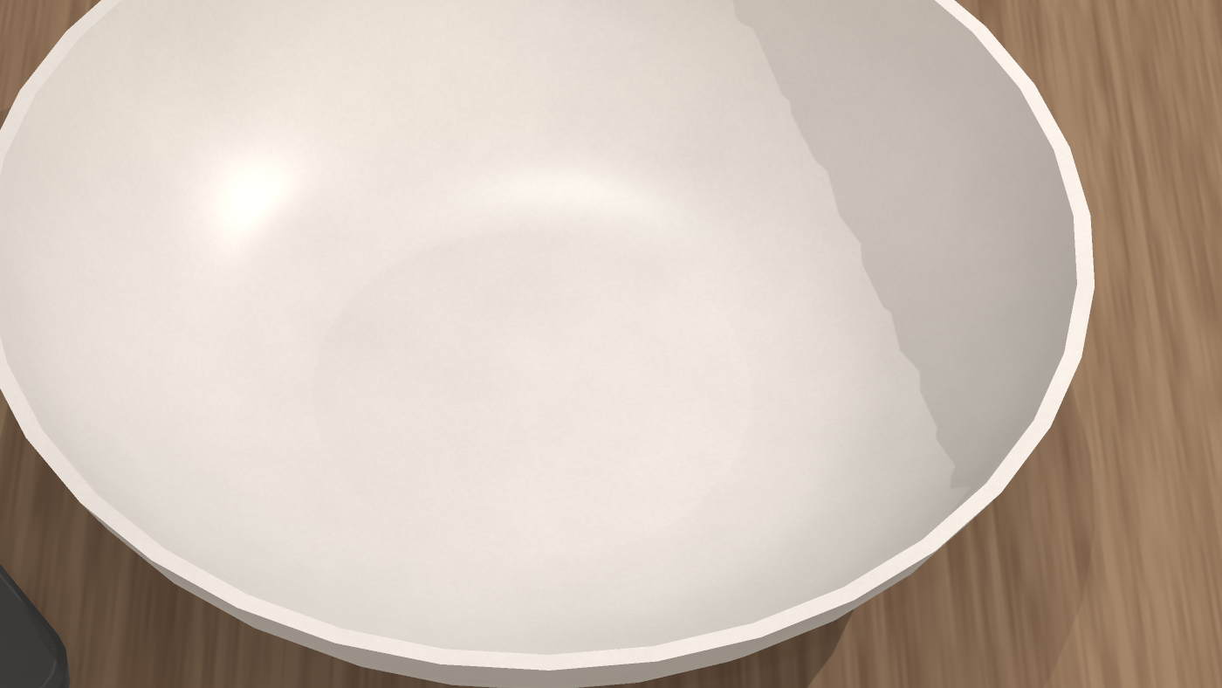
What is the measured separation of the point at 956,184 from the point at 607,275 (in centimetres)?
6.8

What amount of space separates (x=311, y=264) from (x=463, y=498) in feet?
0.205

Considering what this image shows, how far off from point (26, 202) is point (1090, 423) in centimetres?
19.6

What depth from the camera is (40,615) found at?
59.1cm

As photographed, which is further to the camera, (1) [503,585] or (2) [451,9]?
(2) [451,9]

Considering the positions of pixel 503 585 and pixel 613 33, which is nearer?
pixel 503 585

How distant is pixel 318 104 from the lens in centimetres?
66.0

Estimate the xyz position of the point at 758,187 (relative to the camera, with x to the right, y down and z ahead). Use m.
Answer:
(0.028, -0.030, 0.659)

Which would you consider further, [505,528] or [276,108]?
[276,108]

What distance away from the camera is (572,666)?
1.757 ft

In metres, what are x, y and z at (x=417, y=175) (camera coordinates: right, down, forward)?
(-0.037, -0.032, 0.664)

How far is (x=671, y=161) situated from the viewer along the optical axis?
66.5 cm

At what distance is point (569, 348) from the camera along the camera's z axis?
2.096 feet

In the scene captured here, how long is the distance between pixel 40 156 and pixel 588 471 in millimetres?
112

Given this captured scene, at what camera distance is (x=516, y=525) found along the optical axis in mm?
610

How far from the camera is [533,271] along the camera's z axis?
0.651 m

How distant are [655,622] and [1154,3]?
0.655 ft

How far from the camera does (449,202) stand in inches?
26.05

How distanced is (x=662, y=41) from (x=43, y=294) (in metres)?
0.135

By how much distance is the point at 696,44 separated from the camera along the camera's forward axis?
666 mm

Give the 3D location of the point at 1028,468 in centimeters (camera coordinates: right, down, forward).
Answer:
(7.5, 2.2, 62.8)
